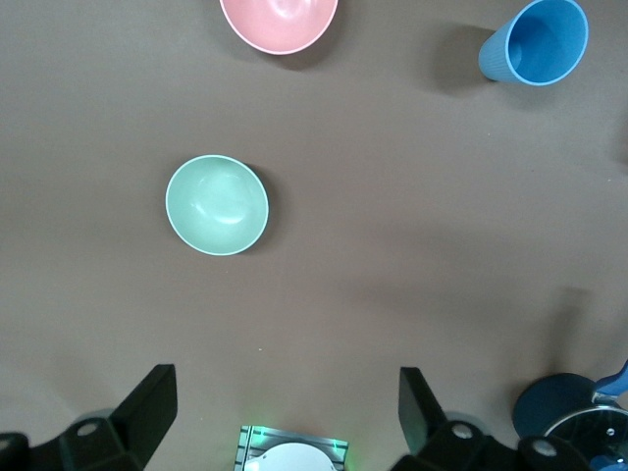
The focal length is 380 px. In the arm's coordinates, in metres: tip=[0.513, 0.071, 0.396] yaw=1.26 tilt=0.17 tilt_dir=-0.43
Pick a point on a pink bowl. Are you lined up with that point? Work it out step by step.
Pink bowl: at (278, 26)
Going straight down, the gripper lands at: (311, 200)
Offset right in the picture: about -0.037 m
Offset up in the picture: about 0.222 m
Picture right, in the arm's axes = (cos(yaw), sin(yaw)) = (cos(1.26), sin(1.26)) = (0.306, 0.952)
Picture up, in the arm's axes = (-sin(yaw), cos(yaw)) = (-0.952, 0.306)
Move = offset right * picture right + offset up * picture up = -0.037 * (0.306, 0.952) + 0.222 * (-0.952, 0.306) = (-0.223, 0.033) m
Target = tip + move = (0.513, 0.071) + (-0.223, 0.033) = (0.290, 0.104) m
Length of the move = sqrt((-0.223)^2 + 0.033^2) = 0.225 m
Lined up (within 0.02 m)? 0.225 >= 0.02, so no
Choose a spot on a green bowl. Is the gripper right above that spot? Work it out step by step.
Green bowl: at (217, 200)
Going straight down, the gripper lands at: (311, 200)
Offset right in the picture: about -0.134 m
Offset up in the picture: about 0.003 m
Picture right, in the arm's axes = (cos(yaw), sin(yaw)) = (cos(1.26), sin(1.26)) = (0.306, 0.952)
Picture up, in the arm's axes = (-sin(yaw), cos(yaw)) = (-0.952, 0.306)
Move = offset right * picture right + offset up * picture up = -0.134 * (0.306, 0.952) + 0.003 * (-0.952, 0.306) = (-0.044, -0.127) m
Target = tip + move = (0.513, 0.071) + (-0.044, -0.127) = (0.469, -0.056) m
Length of the move = sqrt((-0.044)^2 + (-0.127)^2) = 0.134 m
Lined up (within 0.02 m)? 0.134 >= 0.02, so no
